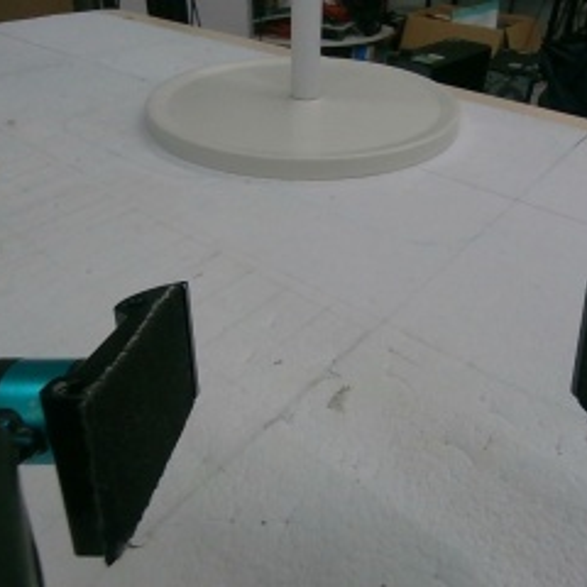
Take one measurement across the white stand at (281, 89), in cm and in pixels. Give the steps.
Physical span ~ 20.0 cm
Endpoints: (157, 89), (443, 89)
Span in the image = 443 - 157 = 286 px
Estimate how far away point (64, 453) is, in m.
0.07
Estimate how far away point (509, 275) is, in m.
0.22
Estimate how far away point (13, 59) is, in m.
0.46
